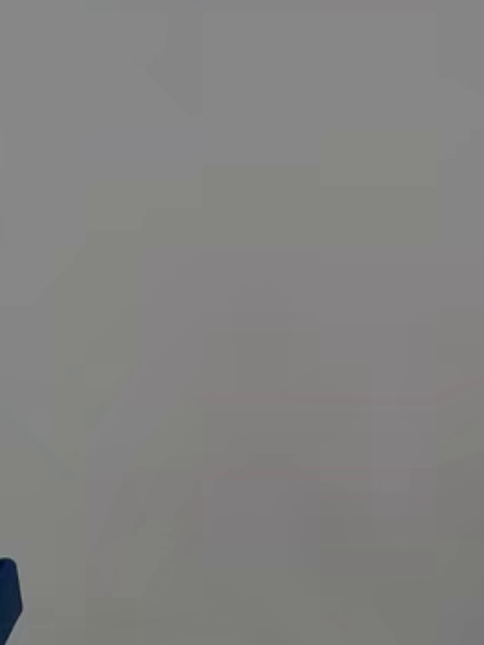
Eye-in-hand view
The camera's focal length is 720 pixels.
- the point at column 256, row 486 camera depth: 29.0 centimetres
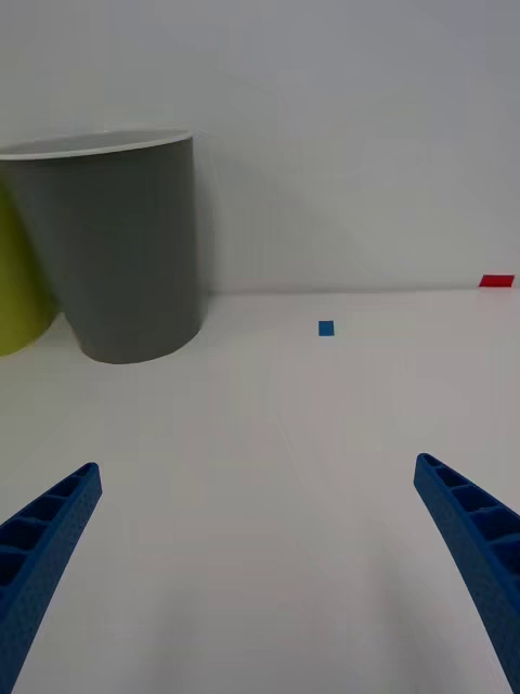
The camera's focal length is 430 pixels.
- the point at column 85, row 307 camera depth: 45.2 centimetres
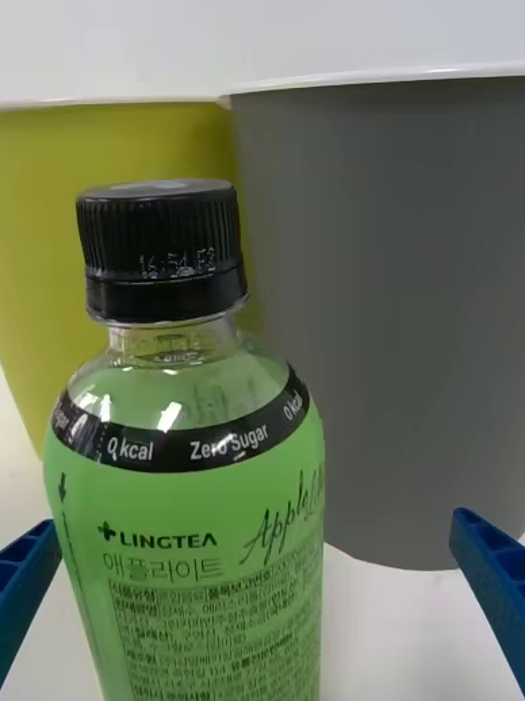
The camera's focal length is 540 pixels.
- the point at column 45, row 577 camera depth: 12.7 centimetres
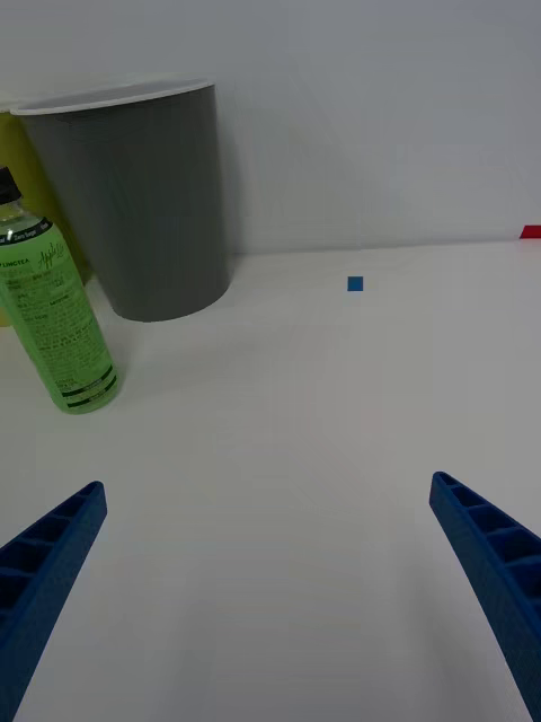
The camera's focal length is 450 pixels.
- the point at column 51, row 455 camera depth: 36.7 centimetres
